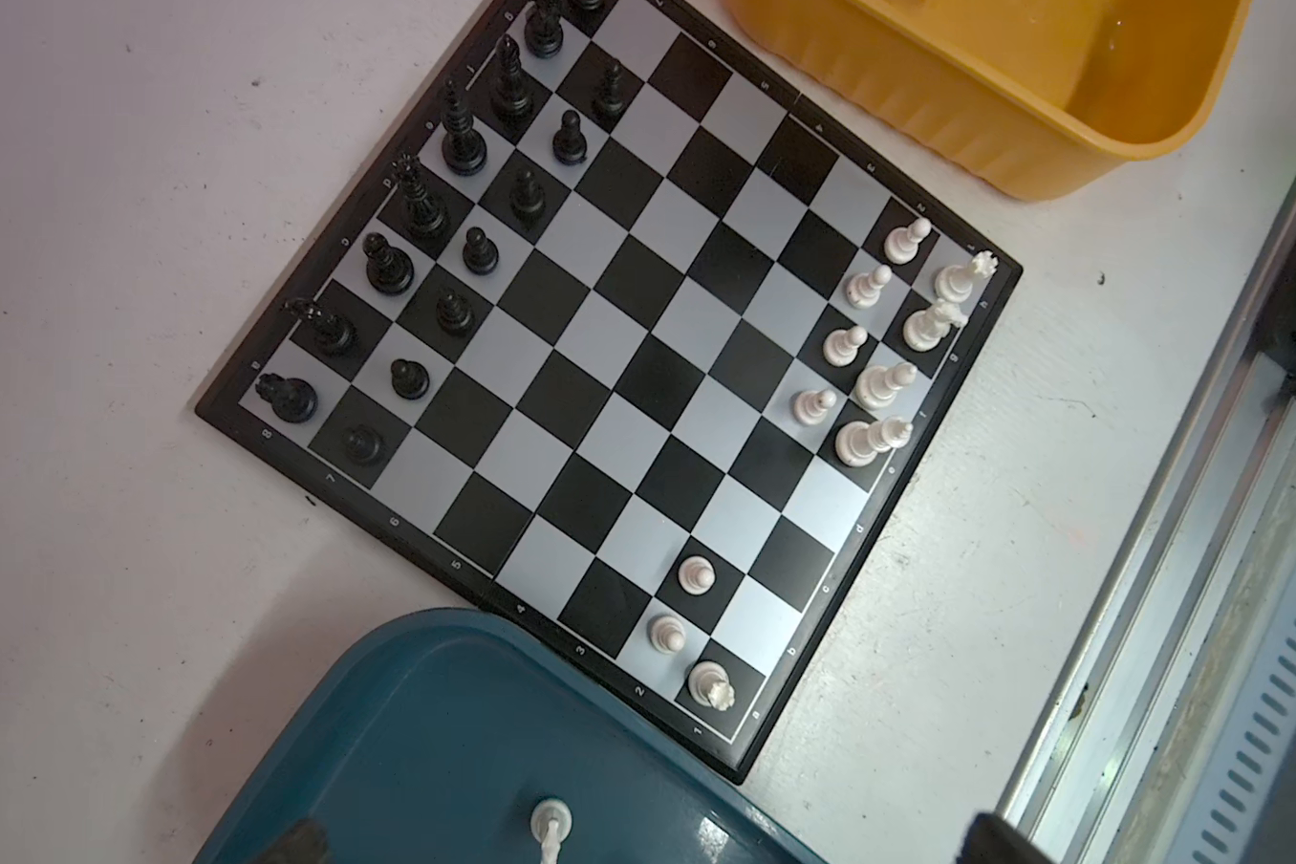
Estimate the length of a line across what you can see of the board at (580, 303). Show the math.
Physical size ≈ 28.4 cm
Edge pixels: (374, 159), (885, 518)
Size in the image = sqrt((885 - 374)^2 + (518 - 159)^2) = 625 px
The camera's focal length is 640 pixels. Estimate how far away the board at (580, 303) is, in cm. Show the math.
Depth = focal length * physical size / size in the image = 640 * 28.4 / 625 = 29.1 cm
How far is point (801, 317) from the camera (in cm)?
31.0
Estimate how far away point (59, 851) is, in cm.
26.8
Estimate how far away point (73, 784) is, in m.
0.271
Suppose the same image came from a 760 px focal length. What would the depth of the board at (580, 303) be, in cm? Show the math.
Depth = focal length * physical size / size in the image = 760 * 28.4 / 625 = 34.5 cm
